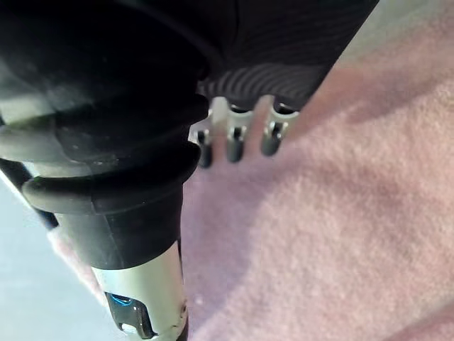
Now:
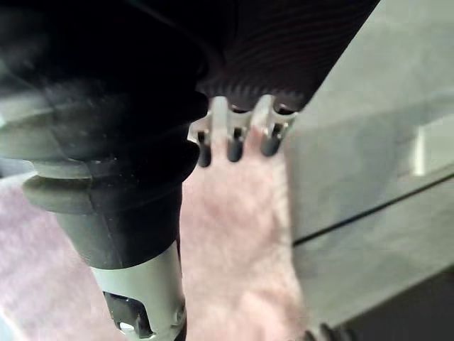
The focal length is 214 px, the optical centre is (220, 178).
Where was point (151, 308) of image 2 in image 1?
on the gripper
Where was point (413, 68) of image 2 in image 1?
out of view
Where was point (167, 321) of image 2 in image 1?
on the gripper
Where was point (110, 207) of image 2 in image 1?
on the gripper
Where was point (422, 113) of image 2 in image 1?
out of view
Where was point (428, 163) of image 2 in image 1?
out of view
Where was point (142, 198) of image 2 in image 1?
on the gripper
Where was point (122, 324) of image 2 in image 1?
on the gripper
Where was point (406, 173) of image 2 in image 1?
out of view
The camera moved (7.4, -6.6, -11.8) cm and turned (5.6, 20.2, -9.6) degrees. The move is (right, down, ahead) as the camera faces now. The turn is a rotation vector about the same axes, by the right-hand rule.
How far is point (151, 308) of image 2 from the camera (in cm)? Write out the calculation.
Match in image 1: it moves with the camera, so can't triangulate
Depth ≈ 8.9 cm
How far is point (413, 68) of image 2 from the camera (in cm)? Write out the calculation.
Match in image 1: out of view, so can't triangulate
Depth ≈ 37.7 cm
